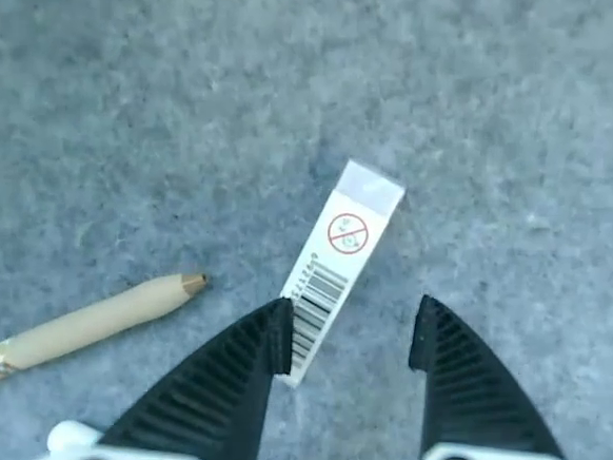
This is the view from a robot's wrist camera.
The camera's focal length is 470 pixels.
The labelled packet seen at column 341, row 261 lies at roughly 11.7 cm from the camera.
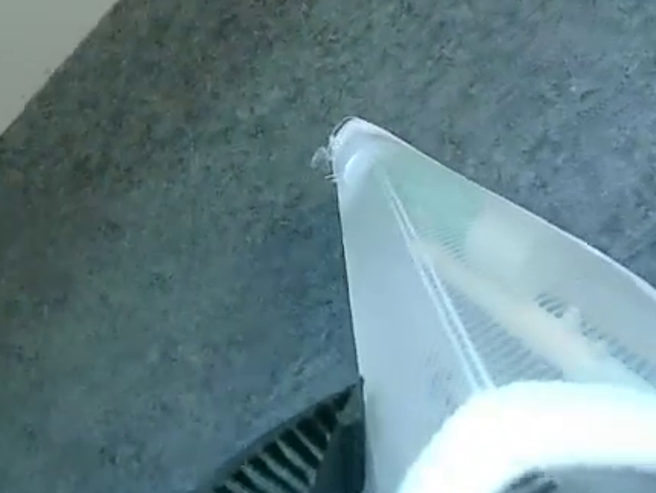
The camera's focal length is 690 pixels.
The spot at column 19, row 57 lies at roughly 43.8 cm from the camera.
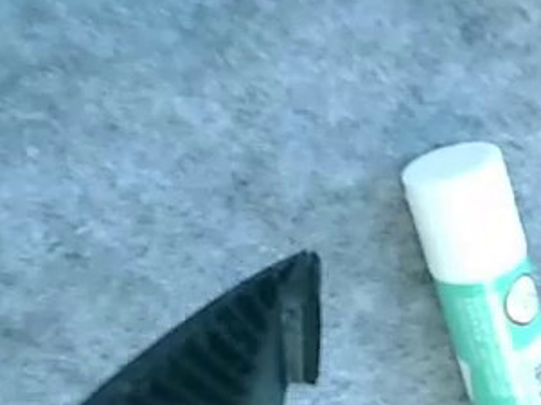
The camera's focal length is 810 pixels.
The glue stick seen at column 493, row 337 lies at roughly 15.8 cm from the camera.
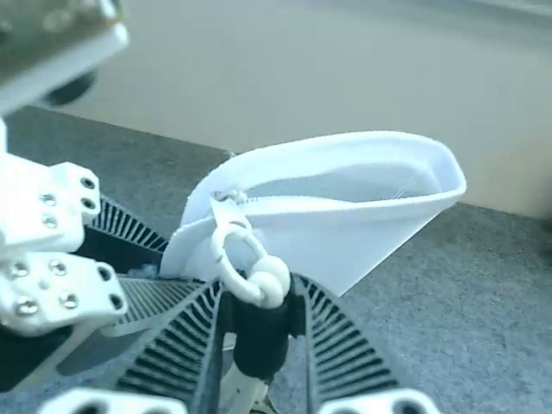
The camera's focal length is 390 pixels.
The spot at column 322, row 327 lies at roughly 9.8 cm from the camera.
